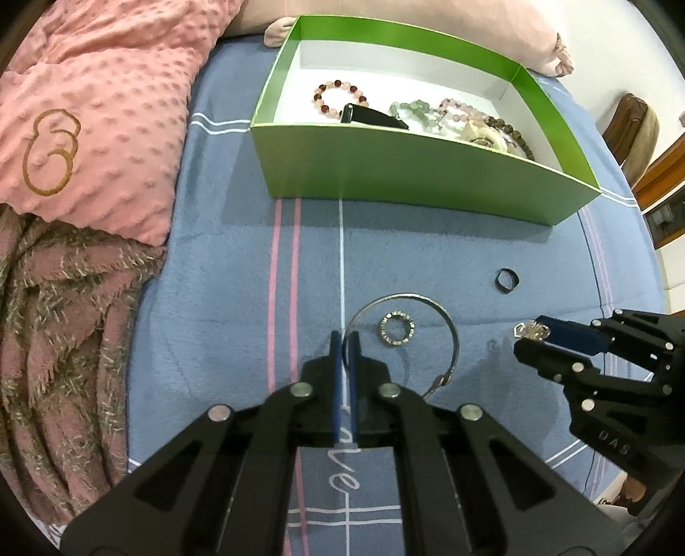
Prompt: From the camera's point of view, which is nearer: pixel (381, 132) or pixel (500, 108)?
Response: pixel (381, 132)

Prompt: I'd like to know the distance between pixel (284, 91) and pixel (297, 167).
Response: approximately 99 mm

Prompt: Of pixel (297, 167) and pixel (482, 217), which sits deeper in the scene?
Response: pixel (482, 217)

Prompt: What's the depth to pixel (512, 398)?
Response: approximately 153 mm

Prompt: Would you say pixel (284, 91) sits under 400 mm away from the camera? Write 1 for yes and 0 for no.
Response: 1

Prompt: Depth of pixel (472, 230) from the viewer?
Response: approximately 191 mm

